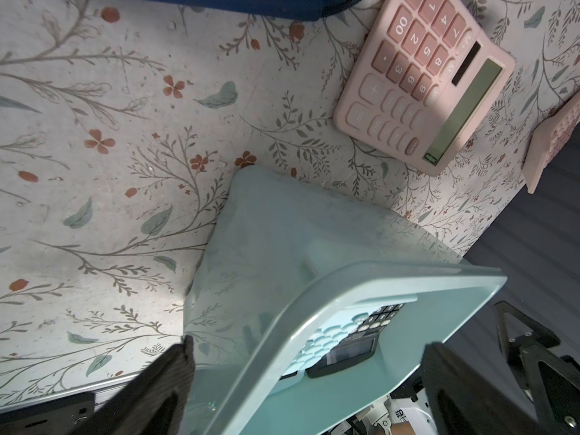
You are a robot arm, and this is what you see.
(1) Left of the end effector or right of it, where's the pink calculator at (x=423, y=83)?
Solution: Right.
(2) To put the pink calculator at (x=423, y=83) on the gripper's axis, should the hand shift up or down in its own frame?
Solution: Up.
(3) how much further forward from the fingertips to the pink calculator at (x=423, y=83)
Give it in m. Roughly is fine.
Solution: Around 0.18 metres.
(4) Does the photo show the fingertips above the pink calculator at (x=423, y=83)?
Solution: No.
